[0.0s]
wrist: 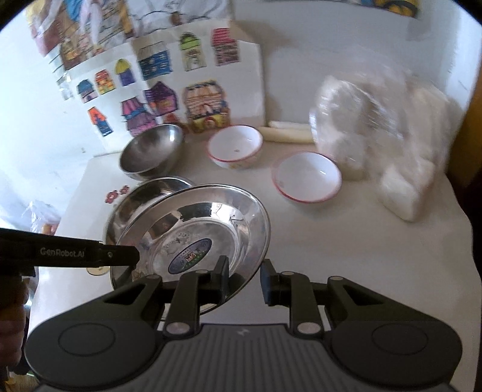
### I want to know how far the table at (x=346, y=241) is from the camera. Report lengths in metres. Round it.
~0.27 m

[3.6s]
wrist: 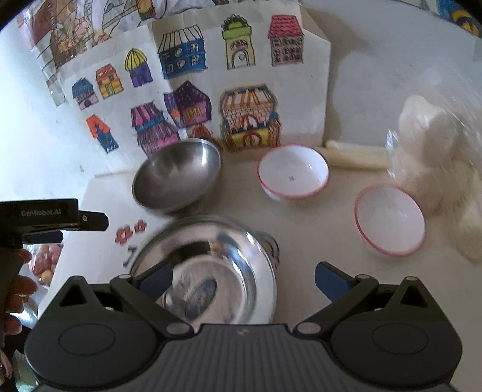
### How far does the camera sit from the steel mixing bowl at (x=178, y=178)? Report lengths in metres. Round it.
~0.29 m

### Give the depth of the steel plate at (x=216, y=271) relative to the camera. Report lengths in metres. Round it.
~0.24 m

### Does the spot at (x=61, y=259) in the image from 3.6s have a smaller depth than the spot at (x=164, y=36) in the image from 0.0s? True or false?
false

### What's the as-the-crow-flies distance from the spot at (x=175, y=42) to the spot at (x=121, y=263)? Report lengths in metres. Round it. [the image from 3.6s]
~0.29 m

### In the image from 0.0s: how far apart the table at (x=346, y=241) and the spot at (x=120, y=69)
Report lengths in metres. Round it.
~0.43 m

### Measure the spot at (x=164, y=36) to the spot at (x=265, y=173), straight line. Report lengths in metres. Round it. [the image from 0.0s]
~0.26 m

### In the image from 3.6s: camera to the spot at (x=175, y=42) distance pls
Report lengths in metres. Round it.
~0.18 m

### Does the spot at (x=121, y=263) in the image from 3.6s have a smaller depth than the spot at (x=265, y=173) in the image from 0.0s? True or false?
true

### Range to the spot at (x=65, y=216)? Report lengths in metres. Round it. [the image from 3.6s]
~0.14 m

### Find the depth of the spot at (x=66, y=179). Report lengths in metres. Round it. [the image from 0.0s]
~0.58 m

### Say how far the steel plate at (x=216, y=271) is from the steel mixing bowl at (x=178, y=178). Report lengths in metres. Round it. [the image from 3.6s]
~0.14 m

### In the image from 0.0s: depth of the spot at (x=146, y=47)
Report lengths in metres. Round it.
~0.24 m

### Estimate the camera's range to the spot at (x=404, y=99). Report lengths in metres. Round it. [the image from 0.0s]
~0.19 m

